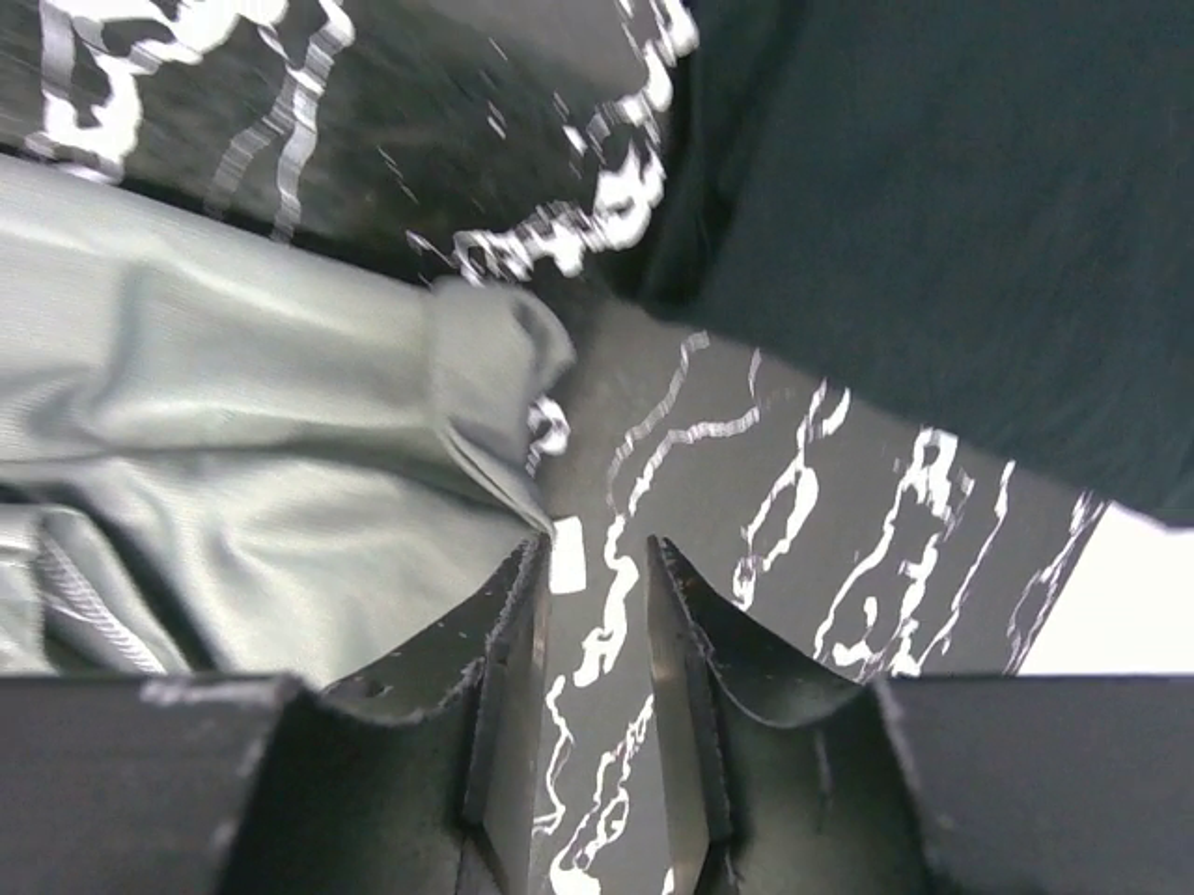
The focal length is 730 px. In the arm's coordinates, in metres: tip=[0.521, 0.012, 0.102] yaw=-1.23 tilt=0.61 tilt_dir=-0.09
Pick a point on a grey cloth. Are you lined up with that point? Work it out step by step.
Grey cloth: pixel (263, 439)
Going straight down, the gripper lands at: (531, 449)
Error right in the image ~ -0.075 m
Error up in the image ~ 0.005 m
Image right, in the arm's axes = (cos(yaw), sin(yaw)) = (cos(-1.23), sin(-1.23)) = (0.334, -0.942)
Image up, in the arm's axes = (-sin(yaw), cos(yaw)) = (0.942, 0.334)
Move = error right * image right + error up * image up = -0.075 * (0.334, -0.942) + 0.005 * (0.942, 0.334) = (-0.020, 0.072) m
Goal = tip + move = (0.521, 0.012) + (-0.020, 0.072) = (0.501, 0.084) m
Distance to move = sqrt((-0.020)**2 + 0.072**2) = 0.075 m
Lined up (within 0.02 m)? 0.075 >= 0.02, so no
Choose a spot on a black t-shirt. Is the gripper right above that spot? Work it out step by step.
Black t-shirt: pixel (935, 196)
Going straight down, the gripper lands at: (531, 449)
Error right in the image ~ 0.115 m
Error up in the image ~ 0.069 m
Image right, in the arm's axes = (cos(yaw), sin(yaw)) = (cos(-1.23), sin(-1.23)) = (0.334, -0.942)
Image up, in the arm's axes = (-sin(yaw), cos(yaw)) = (0.942, 0.334)
Move = error right * image right + error up * image up = 0.115 * (0.334, -0.942) + 0.069 * (0.942, 0.334) = (0.103, -0.085) m
Goal = tip + move = (0.521, 0.012) + (0.103, -0.085) = (0.624, -0.073) m
Distance to move = sqrt(0.103**2 + (-0.085)**2) = 0.134 m
Lined up (within 0.02 m)? 0.134 >= 0.02, so no
